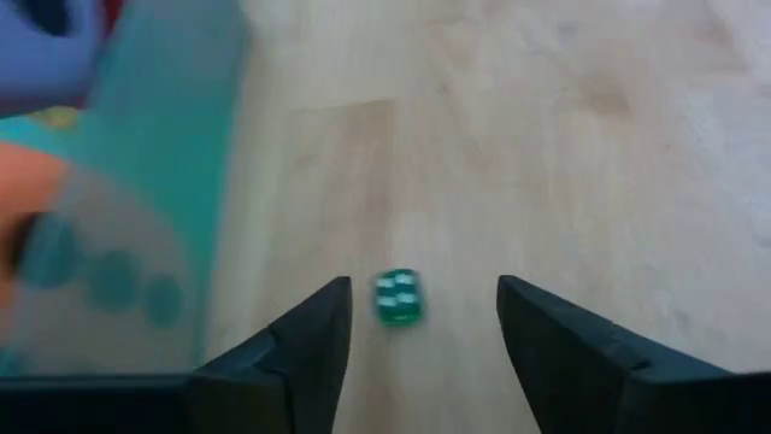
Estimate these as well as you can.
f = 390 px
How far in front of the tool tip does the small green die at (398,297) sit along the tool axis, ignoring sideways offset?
0.009 m
